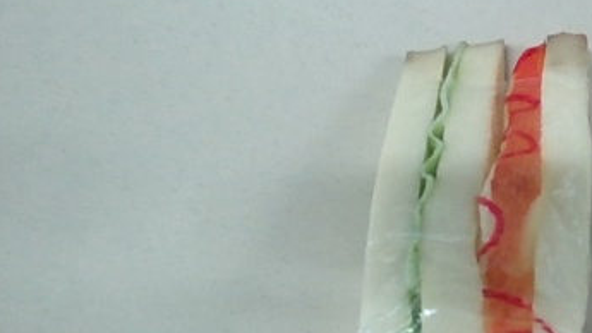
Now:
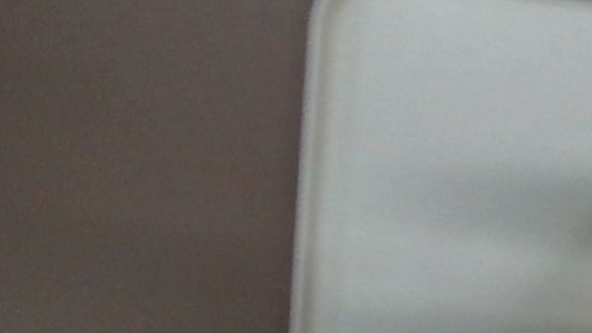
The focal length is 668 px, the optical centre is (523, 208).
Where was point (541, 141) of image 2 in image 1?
[202, 50]
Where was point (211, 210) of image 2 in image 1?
out of view
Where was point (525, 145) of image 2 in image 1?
[177, 59]
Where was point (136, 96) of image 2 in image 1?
out of view
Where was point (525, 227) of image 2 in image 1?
[202, 199]
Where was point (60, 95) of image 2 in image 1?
out of view
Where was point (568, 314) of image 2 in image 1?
out of view
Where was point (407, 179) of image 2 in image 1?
out of view
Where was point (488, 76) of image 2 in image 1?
out of view
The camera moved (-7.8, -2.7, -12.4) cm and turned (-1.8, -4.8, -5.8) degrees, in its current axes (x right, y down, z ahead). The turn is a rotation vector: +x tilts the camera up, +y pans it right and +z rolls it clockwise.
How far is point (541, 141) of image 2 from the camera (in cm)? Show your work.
In image 1: (202, 50)
Lens distortion: small
Corrected for the turn = (202, 50) rotated by (1.8, 4.8, 5.8) degrees = (284, 5)
Disparity in x = 284 - 541 = -257 px
Pixels from centre = 284 - 523 = -239 px
Depth = (focal length * move right - pixels from centre * move ahead) / disparity = (668 * (-7.8) - (-239) * (-12.4)) / (-257) = (-5210.4 - 2963.6) / (-257) = -8174 / (-257) = 31.8 cm
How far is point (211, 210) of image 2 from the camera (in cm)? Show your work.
In image 1: out of view, so can't triangulate
Depth ~ 33.5 cm
